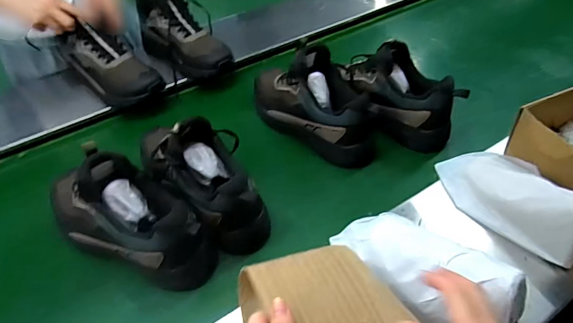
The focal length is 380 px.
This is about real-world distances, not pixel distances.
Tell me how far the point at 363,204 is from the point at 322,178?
92mm

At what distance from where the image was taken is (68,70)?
96.2 cm

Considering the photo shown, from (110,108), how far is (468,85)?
801 millimetres

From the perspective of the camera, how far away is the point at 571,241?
47.2cm

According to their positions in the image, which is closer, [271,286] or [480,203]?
[271,286]

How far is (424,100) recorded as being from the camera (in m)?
0.65

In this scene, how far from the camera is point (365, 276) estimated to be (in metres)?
0.39

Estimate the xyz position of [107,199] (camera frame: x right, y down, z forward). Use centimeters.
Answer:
(-24.4, 5.2, 53.0)

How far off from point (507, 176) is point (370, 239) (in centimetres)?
22.6

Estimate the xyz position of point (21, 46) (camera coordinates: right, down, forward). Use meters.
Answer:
(-0.582, -0.252, 0.867)

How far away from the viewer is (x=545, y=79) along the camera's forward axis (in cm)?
76.3

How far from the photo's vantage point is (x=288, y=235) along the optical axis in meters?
0.61

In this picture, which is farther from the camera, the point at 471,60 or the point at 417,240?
the point at 471,60

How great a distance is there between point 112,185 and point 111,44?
0.43 metres

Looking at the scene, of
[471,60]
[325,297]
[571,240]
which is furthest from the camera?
[471,60]

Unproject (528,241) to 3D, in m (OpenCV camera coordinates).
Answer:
(0.329, 0.109, 0.511)

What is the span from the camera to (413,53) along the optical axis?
116.3 centimetres

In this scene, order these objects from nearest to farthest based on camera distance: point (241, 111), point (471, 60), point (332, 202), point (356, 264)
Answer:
point (356, 264) → point (332, 202) → point (241, 111) → point (471, 60)

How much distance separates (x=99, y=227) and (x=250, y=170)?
263mm

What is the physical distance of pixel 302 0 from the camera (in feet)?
5.61

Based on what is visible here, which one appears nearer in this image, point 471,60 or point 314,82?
point 314,82

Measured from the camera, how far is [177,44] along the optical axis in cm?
84.6

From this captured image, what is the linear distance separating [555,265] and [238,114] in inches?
24.05
